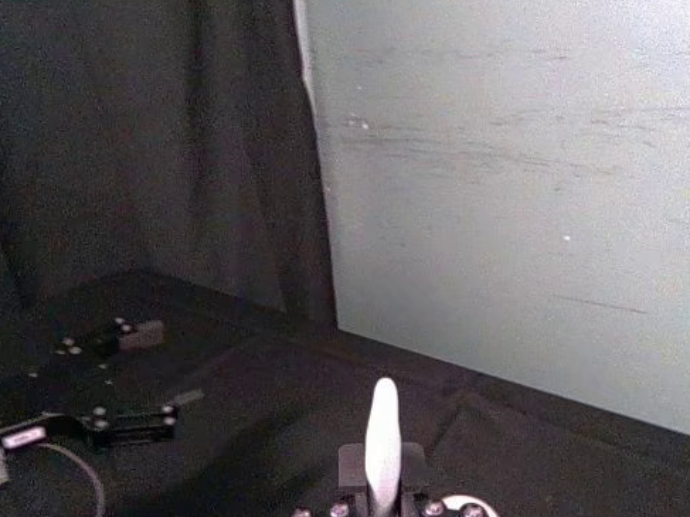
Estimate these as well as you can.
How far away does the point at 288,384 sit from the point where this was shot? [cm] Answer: roughly 56.3 cm
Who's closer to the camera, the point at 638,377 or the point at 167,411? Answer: the point at 167,411
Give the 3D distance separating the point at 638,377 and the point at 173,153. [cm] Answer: roughly 74.5 cm
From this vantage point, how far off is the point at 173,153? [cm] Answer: roughly 84.6 cm
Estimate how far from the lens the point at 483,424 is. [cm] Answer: roughly 48.7 cm
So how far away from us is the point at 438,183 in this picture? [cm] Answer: roughly 84.4 cm
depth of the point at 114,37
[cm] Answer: roughly 74.0 cm
